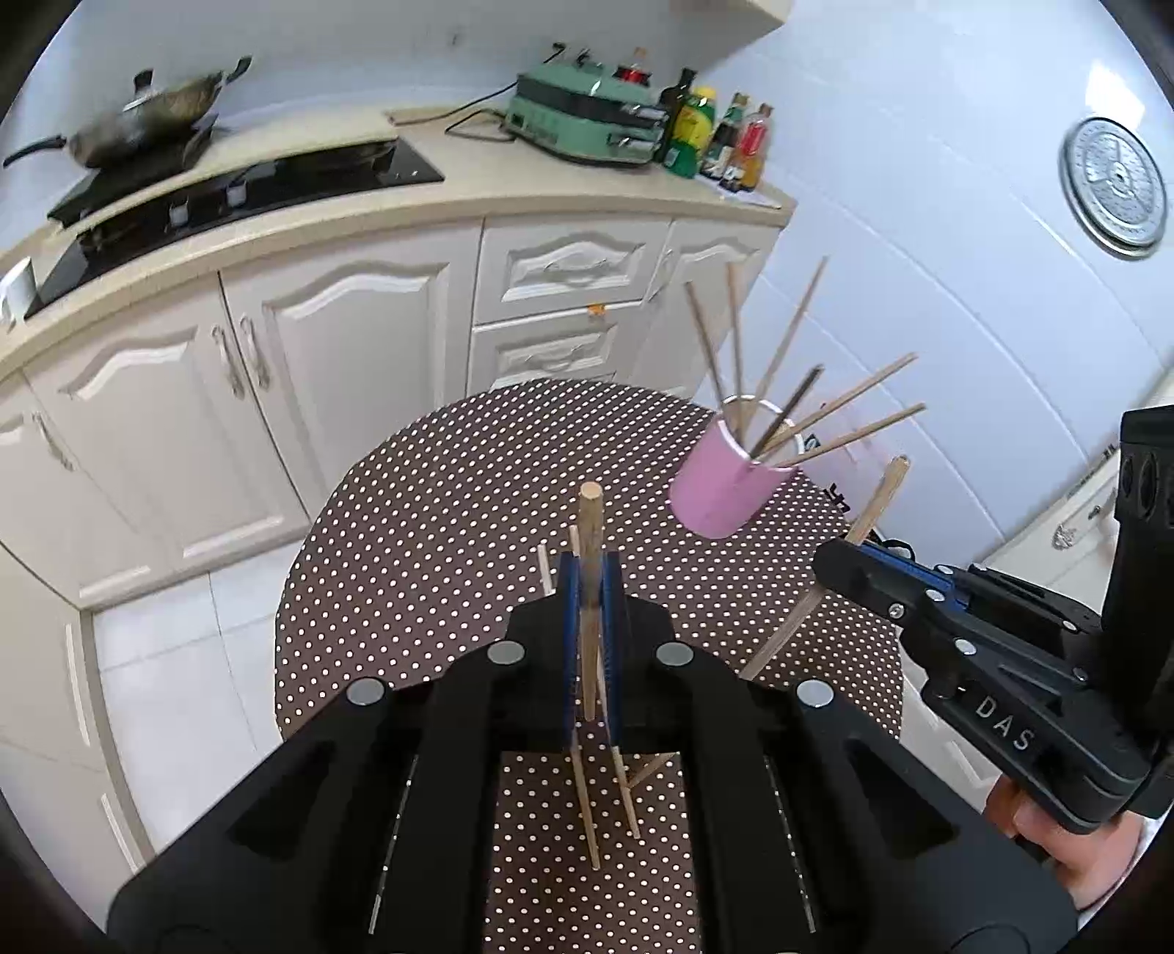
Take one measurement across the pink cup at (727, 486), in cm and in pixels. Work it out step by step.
Actual span ≈ 7.5 cm
Opposite edges: (686, 458), (759, 509)
Span in pixels = √((759 − 686)² + (509 − 458)²) = 89 px
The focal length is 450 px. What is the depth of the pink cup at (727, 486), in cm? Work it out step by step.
Depth = focal length × actual span / span in pixels = 450 × 7.5 / 89 = 37.9 cm
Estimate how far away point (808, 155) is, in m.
0.846
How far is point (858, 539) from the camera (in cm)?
13.5
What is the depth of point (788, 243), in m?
1.003
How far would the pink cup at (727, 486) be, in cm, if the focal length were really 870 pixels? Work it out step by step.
Depth = focal length × actual span / span in pixels = 870 × 7.5 / 89 = 73.3 cm
